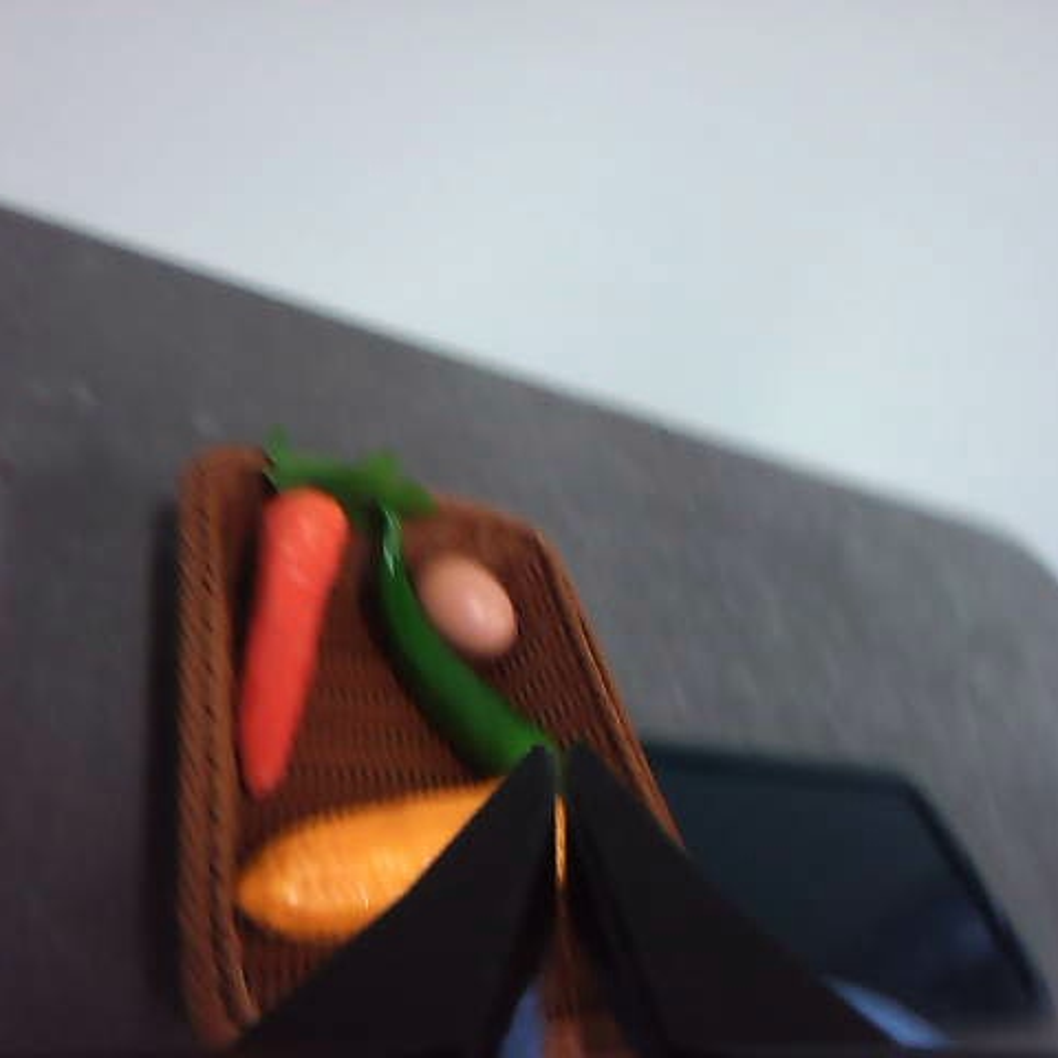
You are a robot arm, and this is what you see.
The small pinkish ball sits 19.6in from the camera.
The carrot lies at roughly 16.5in from the camera.
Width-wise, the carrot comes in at 1.1in.
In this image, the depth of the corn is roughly 13.3in.
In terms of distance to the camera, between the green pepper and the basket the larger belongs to the green pepper.
